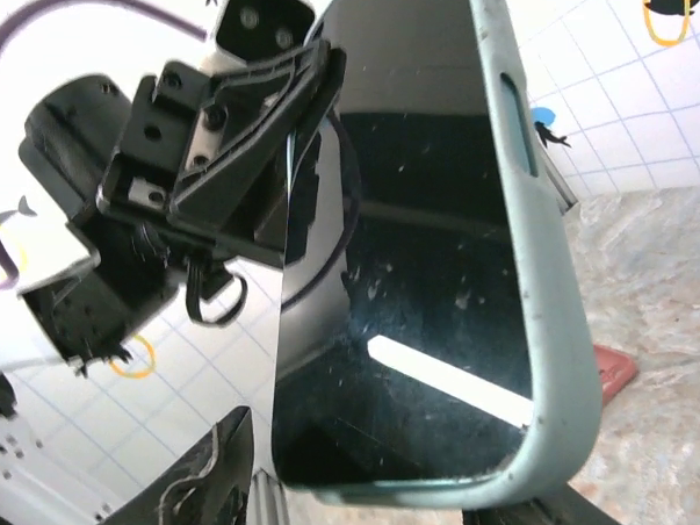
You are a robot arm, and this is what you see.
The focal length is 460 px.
[request] Would you say the spot at x=623, y=448 lies more than 0.47 m from where the camera is?
[reply] No.
[request] what is distance of the phone at x=418, y=273 to the camera
(in m) Roughly is fine.
[reply] 0.08
[request] What's nearer the camera in this picture, the spot at x=187, y=254 or the case at x=551, y=331?
[reply] case at x=551, y=331
[request] Please give distance of the case at x=551, y=331 from the spot at x=208, y=260. (in m) Roughly is fine.
[reply] 0.20
[request] In this picture, how far from the camera is the spot at x=296, y=278 (m)? Roughly is fine.
[reply] 0.12
[request] How much farther from the camera is the spot at x=649, y=296 than the spot at x=208, y=260 (m)? Roughly is fine.
[reply] 0.27
